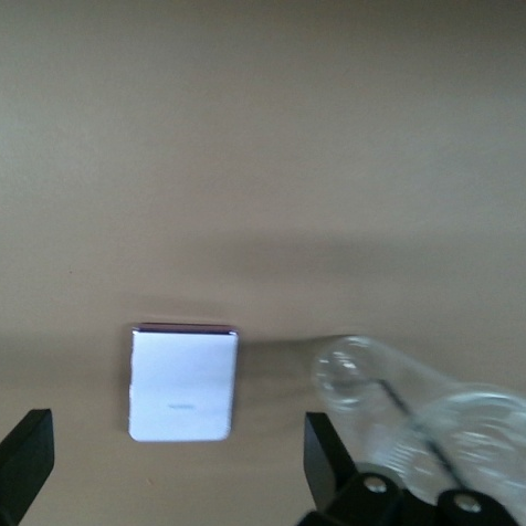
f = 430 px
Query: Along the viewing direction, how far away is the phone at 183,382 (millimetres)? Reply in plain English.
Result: The depth of the phone at 183,382 is 315 millimetres.
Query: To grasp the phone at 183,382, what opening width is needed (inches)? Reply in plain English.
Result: For the phone at 183,382, the width is 3 inches.
